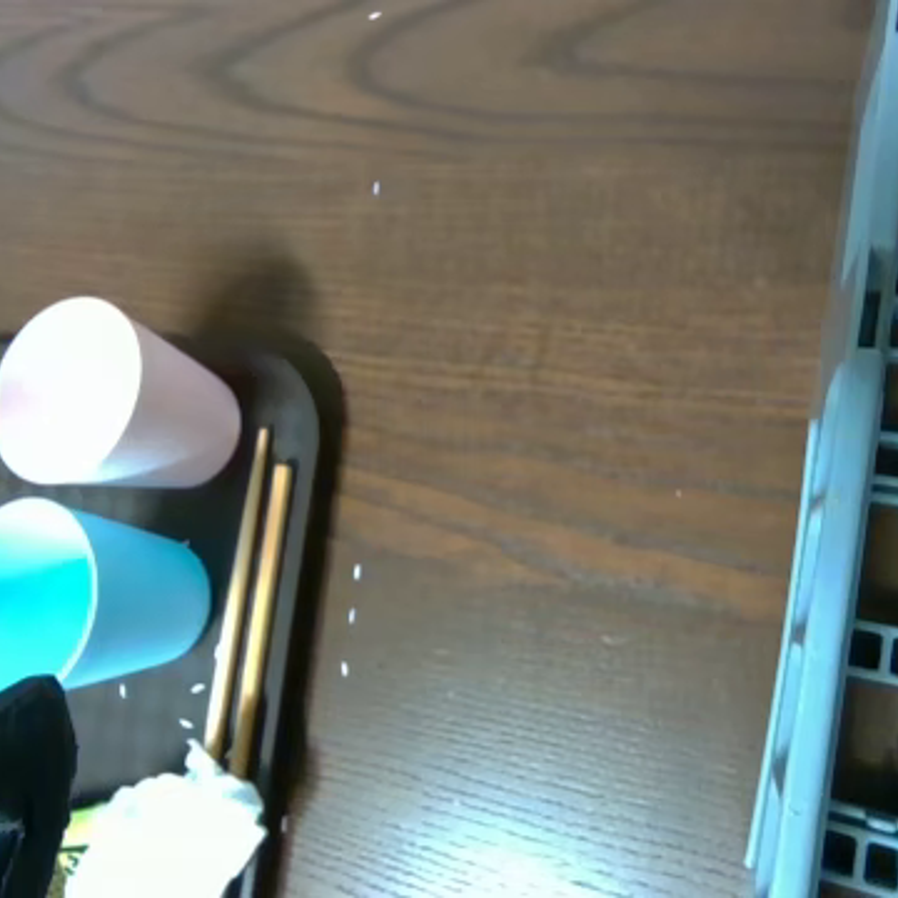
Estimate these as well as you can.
nearer jaws the light-blue cup at [38, 574] vs the pink cup at [115, 412] - The pink cup
